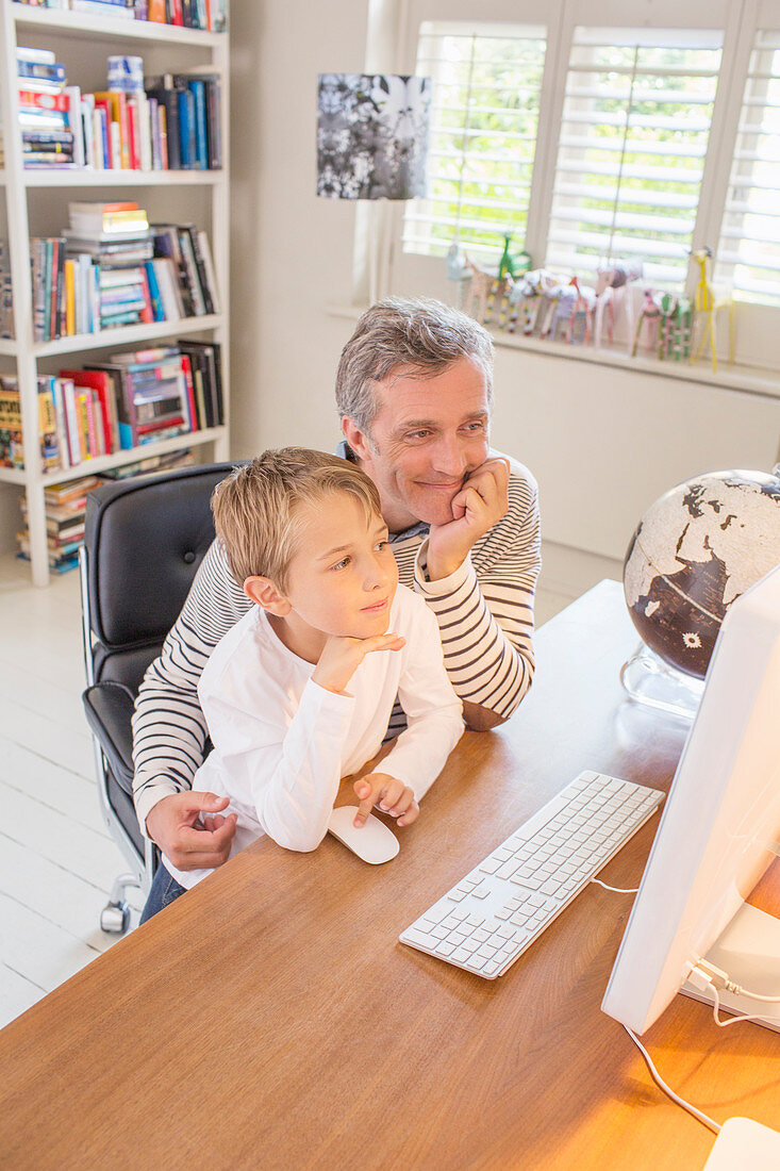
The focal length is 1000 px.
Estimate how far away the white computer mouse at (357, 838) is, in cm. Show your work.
Endpoints: (333, 809), (393, 858)
True size ≈ 7.9 cm
Apparent size = √((393 − 333)² + (858 − 809)²) = 77 px
Depth = focal length × true size / apparent size = 1000 × 7.9 / 77 = 102.6 cm
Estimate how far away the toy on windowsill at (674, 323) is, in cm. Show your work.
Endpoints: (679, 294), (677, 360)
True size ≈ 21.1 cm
Apparent size = √((679 − 677)² + (360 − 294)²) = 66 px
Depth = focal length × true size / apparent size = 1000 × 21.1 / 66 = 319.7 cm
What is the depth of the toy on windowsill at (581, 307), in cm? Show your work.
Endpoints: (577, 277), (575, 342)
True size ≈ 21.8 cm
Apparent size = √((577 − 575)² + (342 − 277)²) = 65 px
Depth = focal length × true size / apparent size = 1000 × 21.8 / 65 = 335.4 cm
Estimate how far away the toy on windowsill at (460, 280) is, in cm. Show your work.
Endpoints: (450, 245), (466, 301)
True size ≈ 20.5 cm
Apparent size = √((466 − 450)² + (301 − 245)²) = 58 px
Depth = focal length × true size / apparent size = 1000 × 20.5 / 58 = 353.4 cm
